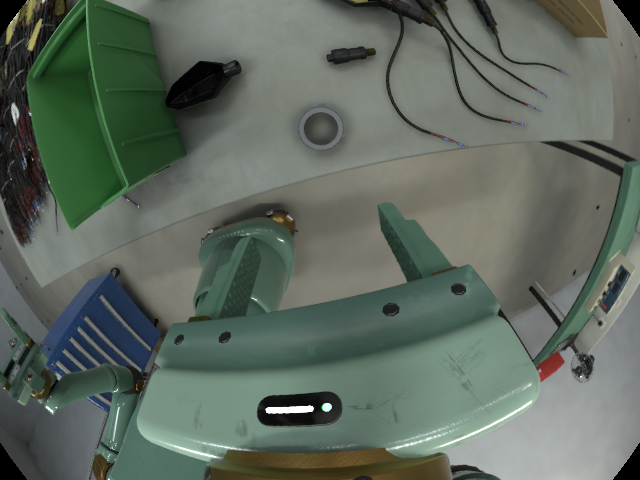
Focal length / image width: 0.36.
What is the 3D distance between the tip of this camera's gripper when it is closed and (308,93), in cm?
17.7

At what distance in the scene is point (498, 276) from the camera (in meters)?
1.439

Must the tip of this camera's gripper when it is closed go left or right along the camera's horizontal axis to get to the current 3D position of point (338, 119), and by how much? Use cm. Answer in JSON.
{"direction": "right", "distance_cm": 2.3}

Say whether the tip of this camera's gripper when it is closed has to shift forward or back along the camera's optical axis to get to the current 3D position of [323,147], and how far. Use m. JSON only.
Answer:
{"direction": "forward", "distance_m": 0.086}

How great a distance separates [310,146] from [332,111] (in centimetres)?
4.6

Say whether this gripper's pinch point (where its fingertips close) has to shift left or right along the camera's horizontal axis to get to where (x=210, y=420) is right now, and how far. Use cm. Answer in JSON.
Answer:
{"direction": "left", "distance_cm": 2.4}

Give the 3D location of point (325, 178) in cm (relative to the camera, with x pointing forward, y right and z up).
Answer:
(103.9, 2.6, 28.7)

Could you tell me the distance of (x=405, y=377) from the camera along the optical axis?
0.040 metres

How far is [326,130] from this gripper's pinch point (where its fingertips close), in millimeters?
156

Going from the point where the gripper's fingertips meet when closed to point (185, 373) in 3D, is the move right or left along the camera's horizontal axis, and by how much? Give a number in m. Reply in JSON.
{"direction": "left", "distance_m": 0.037}

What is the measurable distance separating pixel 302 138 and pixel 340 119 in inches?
1.84

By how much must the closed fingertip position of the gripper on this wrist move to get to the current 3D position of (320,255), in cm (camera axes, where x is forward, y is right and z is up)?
(111.0, 0.5, -9.1)

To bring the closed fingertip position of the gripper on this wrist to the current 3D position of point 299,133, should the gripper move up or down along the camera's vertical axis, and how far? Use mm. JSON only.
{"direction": "up", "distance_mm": 111}

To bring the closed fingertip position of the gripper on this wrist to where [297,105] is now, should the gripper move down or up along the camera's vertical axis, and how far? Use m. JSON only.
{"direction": "up", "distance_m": 0.149}

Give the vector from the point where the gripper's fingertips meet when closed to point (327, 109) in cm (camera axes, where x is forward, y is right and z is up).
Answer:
(6.4, 1.1, 13.5)

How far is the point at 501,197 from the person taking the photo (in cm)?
109.1

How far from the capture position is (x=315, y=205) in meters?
1.109

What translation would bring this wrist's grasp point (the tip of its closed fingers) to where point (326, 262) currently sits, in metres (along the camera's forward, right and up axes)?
(1.136, 0.039, -0.133)

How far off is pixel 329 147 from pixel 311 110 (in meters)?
0.046

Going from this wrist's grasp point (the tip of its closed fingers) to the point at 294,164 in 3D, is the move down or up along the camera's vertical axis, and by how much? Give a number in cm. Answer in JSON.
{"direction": "up", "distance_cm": 8.7}
